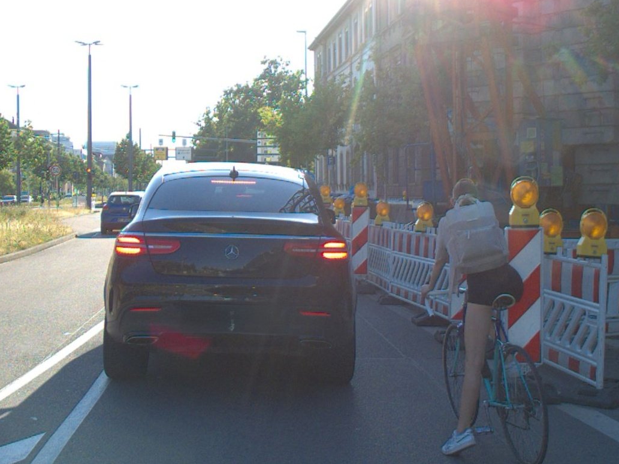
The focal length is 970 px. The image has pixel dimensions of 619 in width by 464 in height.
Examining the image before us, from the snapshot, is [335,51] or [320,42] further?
[320,42]

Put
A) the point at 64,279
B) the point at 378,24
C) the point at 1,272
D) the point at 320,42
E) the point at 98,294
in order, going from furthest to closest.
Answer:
the point at 320,42
the point at 378,24
the point at 1,272
the point at 64,279
the point at 98,294

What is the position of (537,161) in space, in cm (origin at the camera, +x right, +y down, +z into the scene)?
(353, -104, 1522)

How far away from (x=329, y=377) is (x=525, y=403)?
242 centimetres

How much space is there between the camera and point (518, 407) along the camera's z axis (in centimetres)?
566

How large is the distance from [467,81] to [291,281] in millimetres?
9614

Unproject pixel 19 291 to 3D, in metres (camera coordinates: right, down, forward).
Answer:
(-4.26, 0.84, 14.04)

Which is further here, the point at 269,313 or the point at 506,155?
the point at 506,155

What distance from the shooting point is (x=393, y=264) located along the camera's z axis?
13.8 m

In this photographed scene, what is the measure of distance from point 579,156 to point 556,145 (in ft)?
4.98

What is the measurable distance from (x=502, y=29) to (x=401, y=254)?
3954 mm

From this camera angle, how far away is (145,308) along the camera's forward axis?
276 inches

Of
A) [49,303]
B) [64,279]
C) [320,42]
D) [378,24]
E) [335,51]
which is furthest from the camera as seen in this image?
[320,42]

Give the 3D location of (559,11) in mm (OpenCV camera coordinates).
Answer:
(4334, -3667, 16936)

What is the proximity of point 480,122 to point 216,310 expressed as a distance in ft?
33.4

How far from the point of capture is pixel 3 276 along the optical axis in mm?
16522

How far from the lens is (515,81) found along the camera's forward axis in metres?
15.7

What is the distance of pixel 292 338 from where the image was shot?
6.91m

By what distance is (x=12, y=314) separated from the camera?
11.5 meters

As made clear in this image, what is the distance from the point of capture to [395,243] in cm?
1379

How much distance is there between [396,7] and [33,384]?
41.9m

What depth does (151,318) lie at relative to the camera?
22.9ft

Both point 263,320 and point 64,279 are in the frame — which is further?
point 64,279
